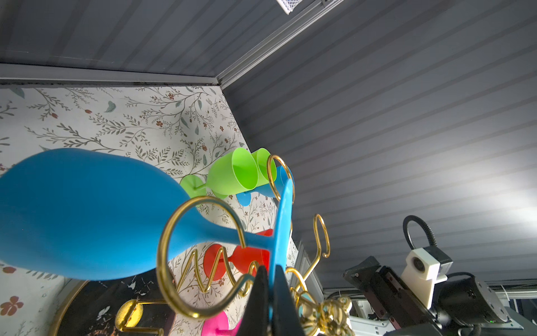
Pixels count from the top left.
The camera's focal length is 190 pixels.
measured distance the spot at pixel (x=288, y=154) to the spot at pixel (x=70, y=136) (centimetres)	60
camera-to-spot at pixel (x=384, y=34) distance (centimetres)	53
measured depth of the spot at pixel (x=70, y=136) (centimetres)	29
